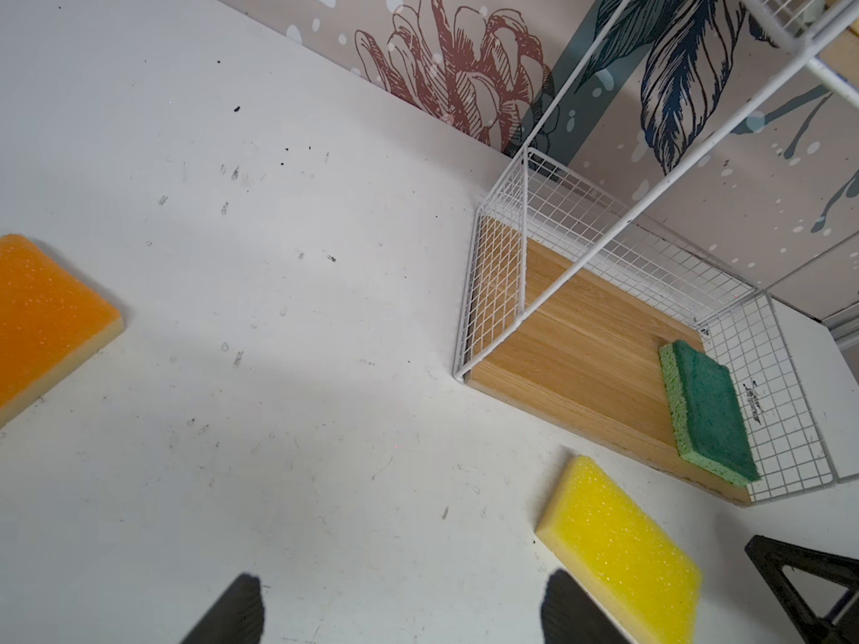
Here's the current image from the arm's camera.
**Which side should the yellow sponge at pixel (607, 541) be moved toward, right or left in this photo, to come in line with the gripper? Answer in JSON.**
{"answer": "left"}

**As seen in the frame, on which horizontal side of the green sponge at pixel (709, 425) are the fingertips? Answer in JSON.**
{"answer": "left"}

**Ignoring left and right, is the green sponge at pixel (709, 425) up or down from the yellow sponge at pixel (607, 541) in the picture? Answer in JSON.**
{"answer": "up"}

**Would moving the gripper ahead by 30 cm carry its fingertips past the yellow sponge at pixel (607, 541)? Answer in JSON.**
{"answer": true}

